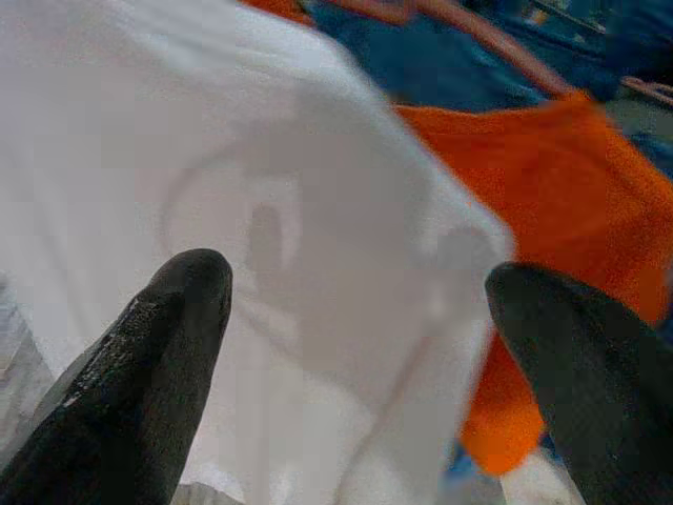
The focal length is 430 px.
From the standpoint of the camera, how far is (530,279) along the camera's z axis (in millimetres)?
90

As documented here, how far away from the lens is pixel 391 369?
0.24 m

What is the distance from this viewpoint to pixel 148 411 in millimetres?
61

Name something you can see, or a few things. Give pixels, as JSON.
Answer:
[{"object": "white shirt", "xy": [315, 210]}]

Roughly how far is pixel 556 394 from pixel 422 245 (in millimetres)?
113

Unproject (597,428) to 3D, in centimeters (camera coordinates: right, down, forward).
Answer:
(4.2, 2.8, 6.9)

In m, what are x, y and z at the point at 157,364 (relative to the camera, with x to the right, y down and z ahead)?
(-0.027, 0.016, 0.062)

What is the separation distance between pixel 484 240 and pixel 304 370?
161 mm

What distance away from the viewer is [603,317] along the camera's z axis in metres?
0.07

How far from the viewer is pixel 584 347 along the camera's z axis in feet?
0.24

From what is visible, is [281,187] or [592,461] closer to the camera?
[592,461]

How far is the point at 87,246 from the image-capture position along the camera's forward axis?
316 mm

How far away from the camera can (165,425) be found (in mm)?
67

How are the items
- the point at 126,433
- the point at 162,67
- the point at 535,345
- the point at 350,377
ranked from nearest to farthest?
1. the point at 126,433
2. the point at 535,345
3. the point at 162,67
4. the point at 350,377

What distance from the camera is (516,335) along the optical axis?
9.4cm

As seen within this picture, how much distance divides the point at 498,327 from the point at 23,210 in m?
0.36

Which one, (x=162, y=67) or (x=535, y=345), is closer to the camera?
(x=535, y=345)
